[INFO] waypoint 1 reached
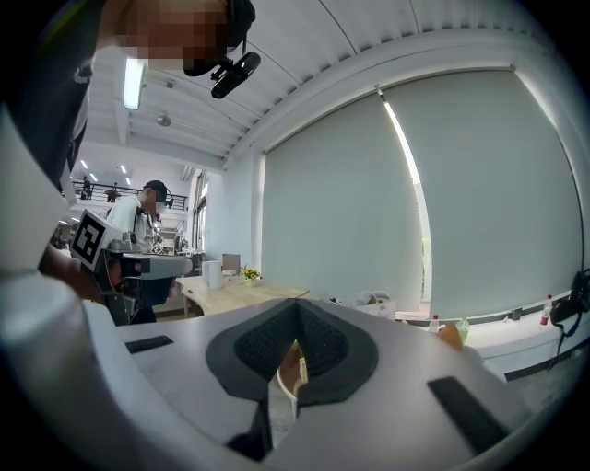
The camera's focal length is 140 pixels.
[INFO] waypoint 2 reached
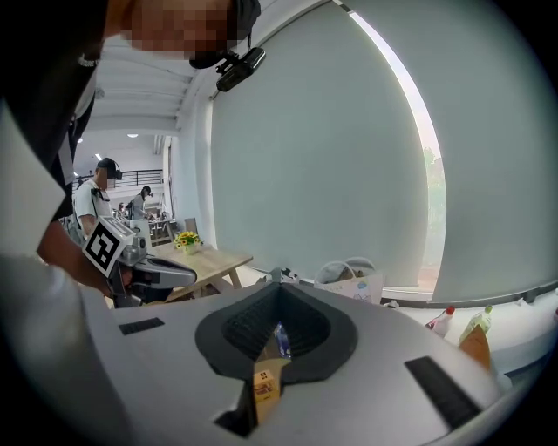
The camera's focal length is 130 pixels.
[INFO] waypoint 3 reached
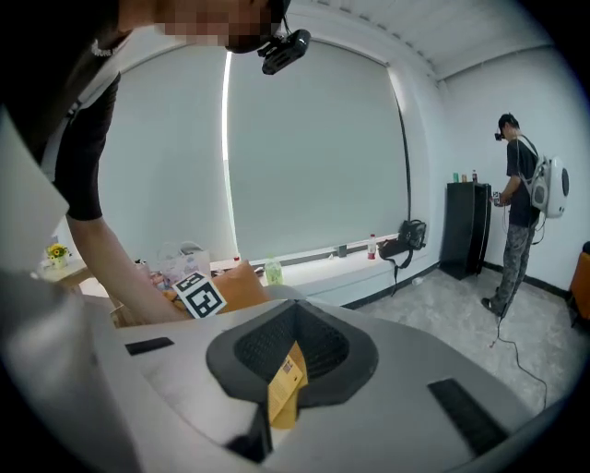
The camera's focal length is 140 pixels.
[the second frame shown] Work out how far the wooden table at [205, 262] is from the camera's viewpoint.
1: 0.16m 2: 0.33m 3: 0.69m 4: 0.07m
3
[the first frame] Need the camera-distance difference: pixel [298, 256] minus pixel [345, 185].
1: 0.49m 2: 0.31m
2
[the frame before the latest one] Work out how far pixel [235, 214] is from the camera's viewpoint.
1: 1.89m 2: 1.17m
2
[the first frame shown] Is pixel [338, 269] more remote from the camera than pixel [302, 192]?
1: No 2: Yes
1
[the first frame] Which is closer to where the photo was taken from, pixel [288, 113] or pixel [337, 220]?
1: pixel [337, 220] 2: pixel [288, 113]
1
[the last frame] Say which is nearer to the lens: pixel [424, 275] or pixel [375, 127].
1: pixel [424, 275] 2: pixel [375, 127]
2
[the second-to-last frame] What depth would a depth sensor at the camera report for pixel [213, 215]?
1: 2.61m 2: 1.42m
2
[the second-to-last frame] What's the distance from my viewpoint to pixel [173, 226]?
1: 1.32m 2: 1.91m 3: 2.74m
3
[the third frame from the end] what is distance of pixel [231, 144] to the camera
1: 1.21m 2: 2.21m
2
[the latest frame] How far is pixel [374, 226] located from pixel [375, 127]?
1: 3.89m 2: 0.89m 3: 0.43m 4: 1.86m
2
